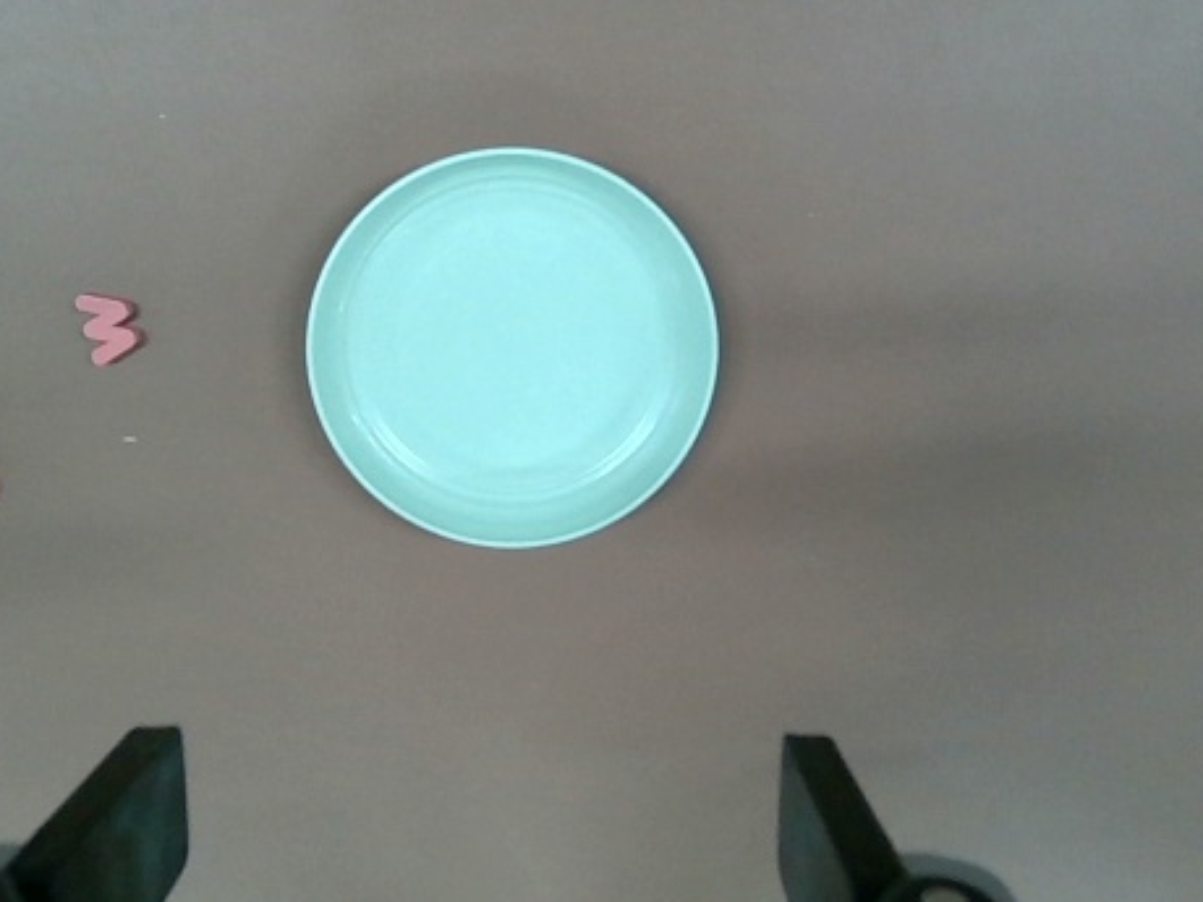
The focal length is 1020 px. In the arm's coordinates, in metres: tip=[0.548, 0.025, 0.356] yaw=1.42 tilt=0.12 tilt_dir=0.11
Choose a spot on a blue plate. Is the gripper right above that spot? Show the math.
Blue plate: pixel (513, 343)
Going straight down, the gripper lands at: (506, 343)
Error right in the picture ≈ 0.004 m
Error up in the picture ≈ 0.000 m
Picture right, in the arm's axes = (cos(yaw), sin(yaw)) = (cos(1.42), sin(1.42)) = (0.150, 0.989)
Picture up, in the arm's axes = (-sin(yaw), cos(yaw)) = (-0.989, 0.150)
Move = error right × picture right + error up × picture up = 0.004 × (0.150, 0.989) + 0.000 × (-0.989, 0.150) = (0.001, 0.004) m
Target = tip + move = (0.548, 0.025) + (0.001, 0.004) = (0.549, 0.029) m
Length of the move = √(0.001² + 0.004²) = 0.004 m
Lined up (within 0.02 m)? 0.004 < 0.02, so yes
